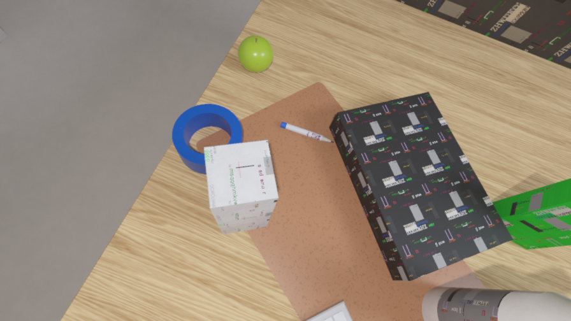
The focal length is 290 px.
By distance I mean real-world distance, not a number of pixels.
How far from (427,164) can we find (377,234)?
147 millimetres

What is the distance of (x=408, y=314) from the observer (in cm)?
45.1

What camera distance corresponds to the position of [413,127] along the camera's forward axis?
51.7 centimetres

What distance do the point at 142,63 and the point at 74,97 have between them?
30.8cm

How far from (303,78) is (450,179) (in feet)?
1.095

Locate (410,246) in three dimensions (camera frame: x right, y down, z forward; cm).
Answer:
(18.9, 12.9, 43.4)

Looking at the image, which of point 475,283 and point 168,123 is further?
point 168,123

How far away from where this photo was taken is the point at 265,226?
46.5cm

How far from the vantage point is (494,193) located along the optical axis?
1.818 feet

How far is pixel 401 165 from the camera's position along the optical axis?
485 mm

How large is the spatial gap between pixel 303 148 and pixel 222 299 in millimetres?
283

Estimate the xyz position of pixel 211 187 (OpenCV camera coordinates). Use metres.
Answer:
(-0.075, 0.028, 0.294)

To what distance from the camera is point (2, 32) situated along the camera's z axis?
1243 mm

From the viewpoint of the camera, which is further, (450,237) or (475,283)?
(475,283)

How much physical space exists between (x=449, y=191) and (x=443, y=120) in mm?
138

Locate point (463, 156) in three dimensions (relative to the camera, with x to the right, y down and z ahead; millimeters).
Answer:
(313, -6, 507)

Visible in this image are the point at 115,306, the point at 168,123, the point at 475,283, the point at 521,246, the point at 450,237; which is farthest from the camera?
the point at 168,123

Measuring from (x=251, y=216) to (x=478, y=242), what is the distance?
35.9 centimetres

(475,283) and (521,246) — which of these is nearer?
(475,283)

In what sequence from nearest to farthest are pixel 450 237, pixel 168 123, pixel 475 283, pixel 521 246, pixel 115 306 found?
1. pixel 115 306
2. pixel 450 237
3. pixel 475 283
4. pixel 521 246
5. pixel 168 123

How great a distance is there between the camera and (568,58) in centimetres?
69.6

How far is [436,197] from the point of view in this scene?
471 mm

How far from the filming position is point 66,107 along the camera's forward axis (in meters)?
1.182
